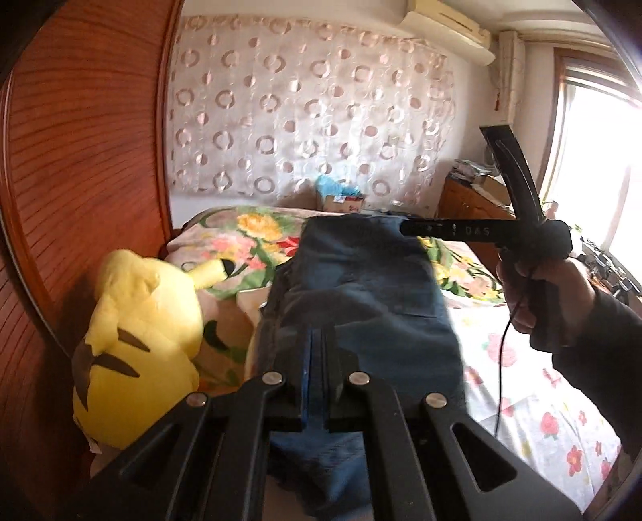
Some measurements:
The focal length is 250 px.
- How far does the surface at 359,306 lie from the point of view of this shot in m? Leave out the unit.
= 0.21
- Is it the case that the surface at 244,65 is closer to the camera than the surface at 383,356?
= no
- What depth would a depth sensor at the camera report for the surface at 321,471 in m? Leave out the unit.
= 0.10
